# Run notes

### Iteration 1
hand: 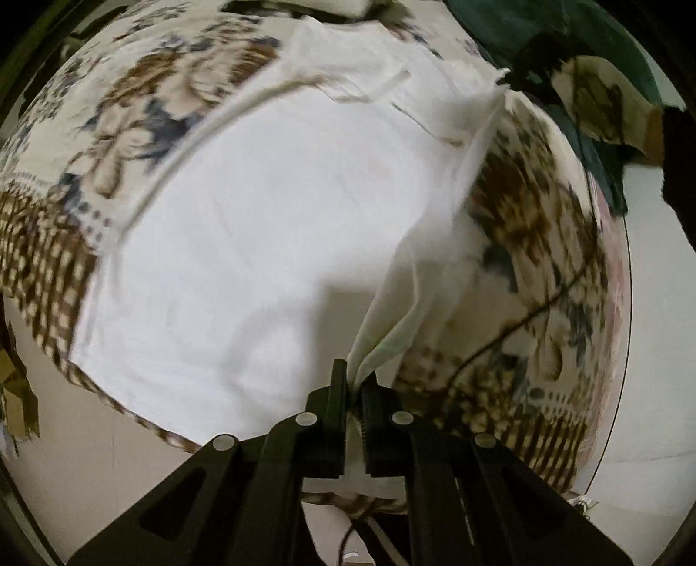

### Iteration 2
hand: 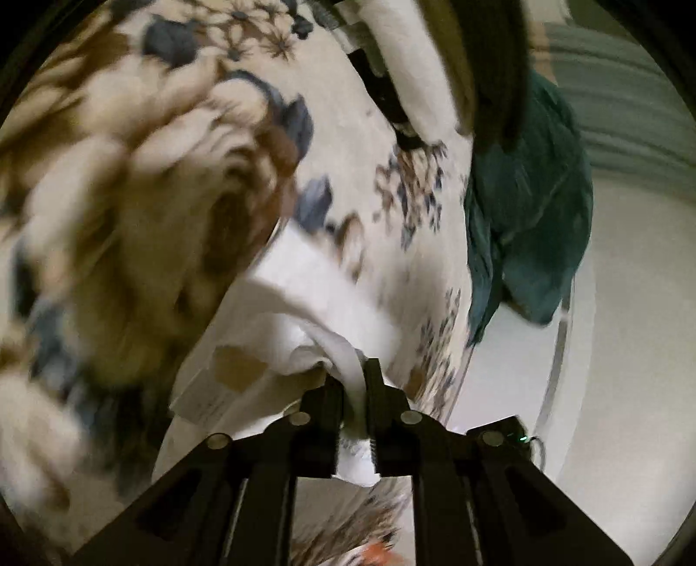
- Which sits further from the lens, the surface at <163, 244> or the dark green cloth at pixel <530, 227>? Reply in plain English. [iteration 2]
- The dark green cloth at pixel <530, 227>, it's more distant.
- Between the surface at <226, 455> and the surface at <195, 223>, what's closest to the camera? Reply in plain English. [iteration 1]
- The surface at <226, 455>, by the look of it.
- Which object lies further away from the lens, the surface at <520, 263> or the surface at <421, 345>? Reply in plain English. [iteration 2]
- The surface at <520, 263> is the more distant one.
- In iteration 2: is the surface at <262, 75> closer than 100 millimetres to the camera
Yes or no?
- no
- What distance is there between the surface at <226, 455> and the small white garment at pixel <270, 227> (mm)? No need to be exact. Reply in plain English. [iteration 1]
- Roughly 161 millimetres in a straight line.
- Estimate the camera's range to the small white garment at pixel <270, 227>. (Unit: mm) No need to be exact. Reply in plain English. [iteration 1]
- The camera is 185 millimetres from the small white garment at pixel <270, 227>.
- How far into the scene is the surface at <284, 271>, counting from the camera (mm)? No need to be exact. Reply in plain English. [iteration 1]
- It's 184 millimetres away.
